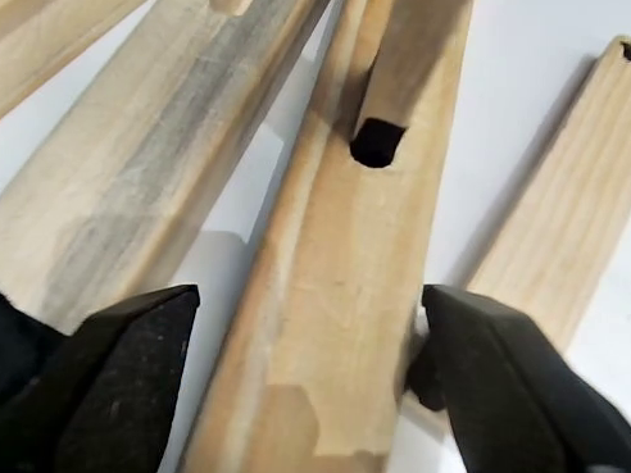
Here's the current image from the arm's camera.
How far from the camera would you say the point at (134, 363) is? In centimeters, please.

That's 6.9 cm.

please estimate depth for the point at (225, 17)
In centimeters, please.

The camera is 14.4 cm from the point at (225, 17).

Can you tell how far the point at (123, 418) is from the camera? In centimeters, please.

Looks like 6.5 cm.

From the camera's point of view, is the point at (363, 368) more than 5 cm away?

yep

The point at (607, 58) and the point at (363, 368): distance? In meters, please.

0.156 m

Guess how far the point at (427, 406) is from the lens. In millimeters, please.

It's about 103 mm away.

